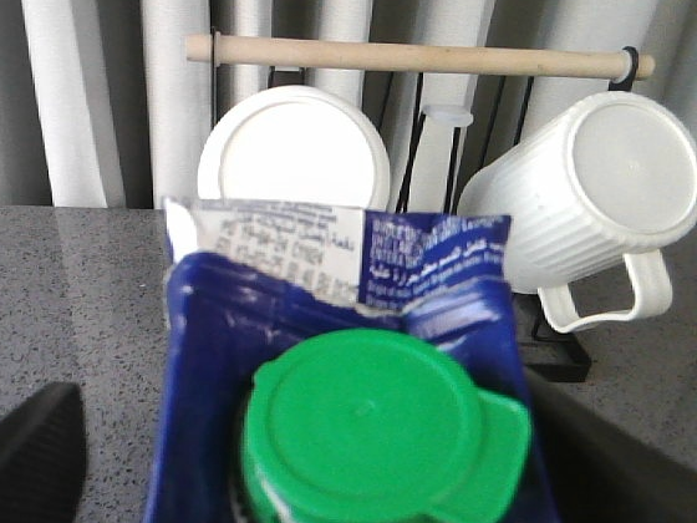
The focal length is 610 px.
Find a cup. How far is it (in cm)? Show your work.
Location: (599, 191)
Edges: (542, 128), (667, 306)
Span in the image = sqrt((667 - 542)^2 + (306 - 128)^2) = 218 px
Real span: about 9.7 cm
Distance from the camera = focal length * real span / span in the image = 610 * 9.7 / 218 = 27.1 cm
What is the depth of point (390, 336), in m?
0.09
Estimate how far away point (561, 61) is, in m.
0.32
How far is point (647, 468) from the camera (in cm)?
7.3
